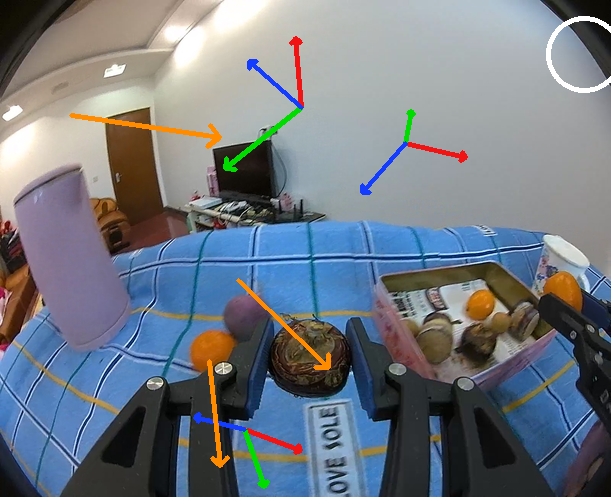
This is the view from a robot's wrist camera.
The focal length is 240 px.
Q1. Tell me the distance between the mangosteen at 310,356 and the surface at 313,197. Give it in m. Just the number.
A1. 1.61

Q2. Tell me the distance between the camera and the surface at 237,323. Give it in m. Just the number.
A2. 0.21

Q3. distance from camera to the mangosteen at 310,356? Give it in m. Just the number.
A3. 0.09

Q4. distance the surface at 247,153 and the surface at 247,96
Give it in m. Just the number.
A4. 0.57

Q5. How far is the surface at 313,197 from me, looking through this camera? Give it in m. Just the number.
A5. 1.63

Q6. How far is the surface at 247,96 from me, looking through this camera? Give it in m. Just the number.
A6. 1.58

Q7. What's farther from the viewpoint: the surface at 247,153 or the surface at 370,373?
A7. surface at 247,153

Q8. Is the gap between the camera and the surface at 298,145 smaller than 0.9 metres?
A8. Nope

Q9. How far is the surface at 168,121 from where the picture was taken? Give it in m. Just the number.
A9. 2.63

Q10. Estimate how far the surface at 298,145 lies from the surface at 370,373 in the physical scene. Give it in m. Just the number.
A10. 1.68

